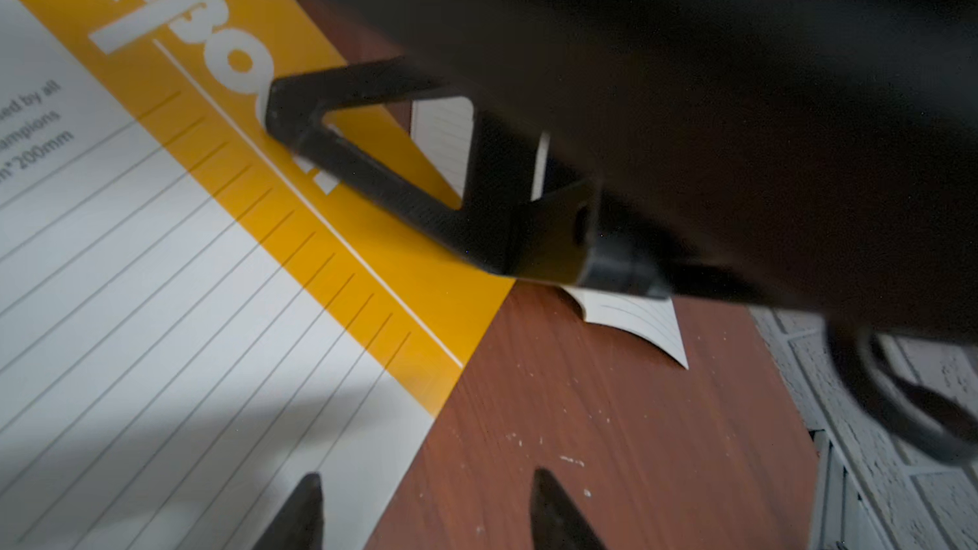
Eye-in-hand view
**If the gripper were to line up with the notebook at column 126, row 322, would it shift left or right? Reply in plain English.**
Left, judging by the image.

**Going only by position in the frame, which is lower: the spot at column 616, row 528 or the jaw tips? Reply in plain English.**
The spot at column 616, row 528 is lower in the frame.

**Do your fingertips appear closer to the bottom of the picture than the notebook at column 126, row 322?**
Yes.

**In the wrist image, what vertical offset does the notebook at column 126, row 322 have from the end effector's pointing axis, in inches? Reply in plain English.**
Jog 0.8 inches up.

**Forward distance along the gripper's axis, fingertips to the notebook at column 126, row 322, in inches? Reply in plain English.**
Around 1.1 inches to go.

